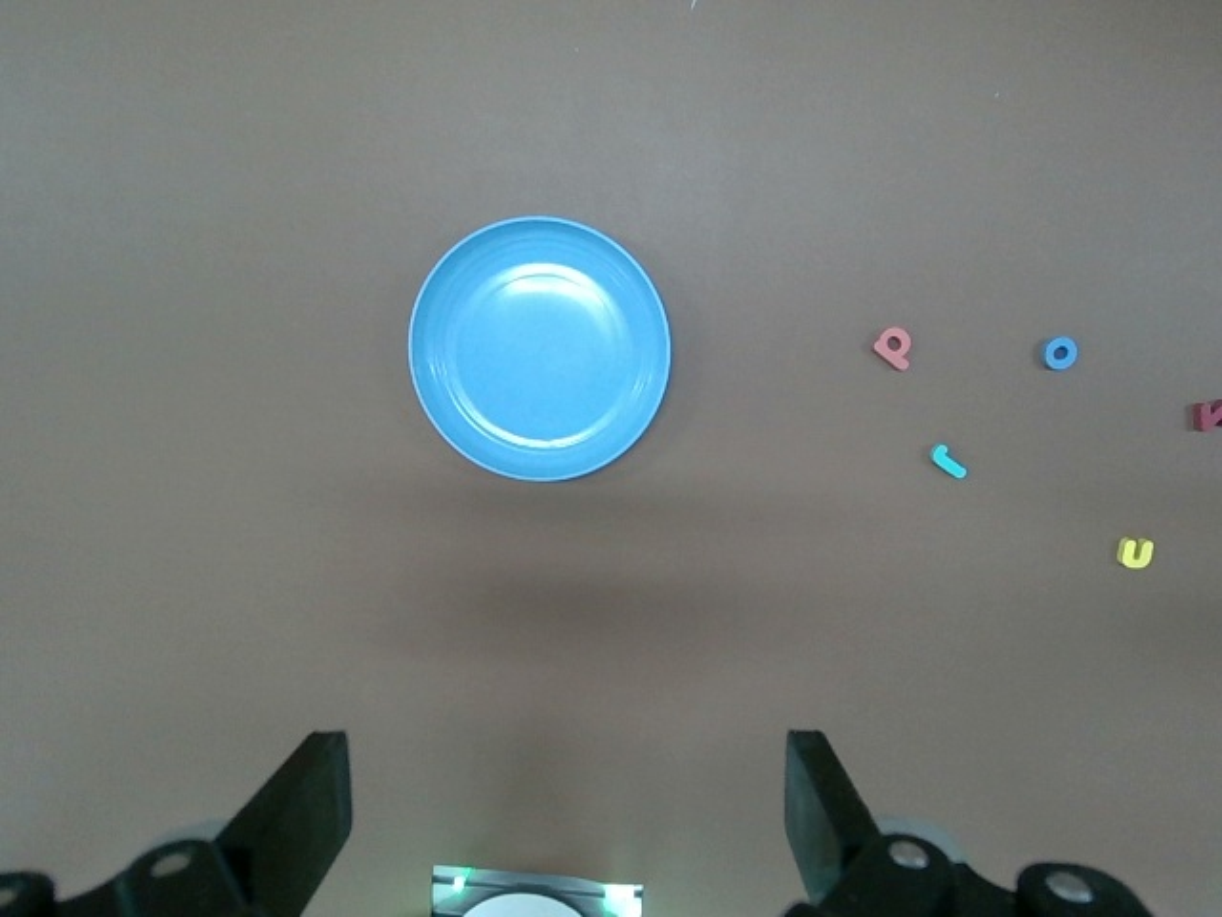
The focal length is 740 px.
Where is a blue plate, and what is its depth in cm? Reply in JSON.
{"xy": [537, 335], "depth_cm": 57.4}
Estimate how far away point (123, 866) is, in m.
0.687
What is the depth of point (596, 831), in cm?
67.0
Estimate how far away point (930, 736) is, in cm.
64.5
